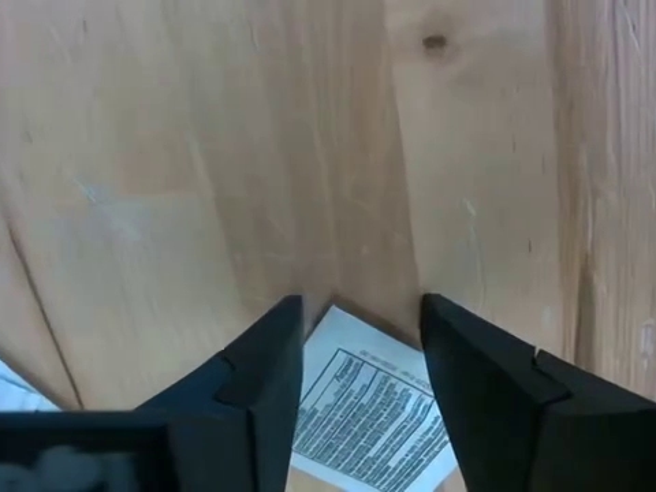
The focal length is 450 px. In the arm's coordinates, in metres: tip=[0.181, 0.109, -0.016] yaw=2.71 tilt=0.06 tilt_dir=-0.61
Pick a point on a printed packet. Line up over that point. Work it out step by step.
Printed packet: pixel (366, 402)
Spot straight below the gripper: (374, 318)
Error right in the image ≈ -0.001 m
Error up in the image ≈ -0.021 m
Image right, in the arm's axes = (cos(yaw), sin(yaw)) = (cos(2.71), sin(2.71)) = (-0.908, 0.418)
Image up, in the arm's axes = (-sin(yaw), cos(yaw)) = (-0.418, -0.908)
Move = error right × image right + error up × image up = -0.001 × (-0.908, 0.418) + (-0.021) × (-0.418, -0.908) = (0.010, 0.019) m
Target = tip + move = (0.181, 0.109) + (0.010, 0.019) = (0.191, 0.128) m
Distance to move = √(0.010² + 0.019²) = 0.021 m
Lined up before the move (within 0.02 m)? 0.021 ≥ 0.02, so no
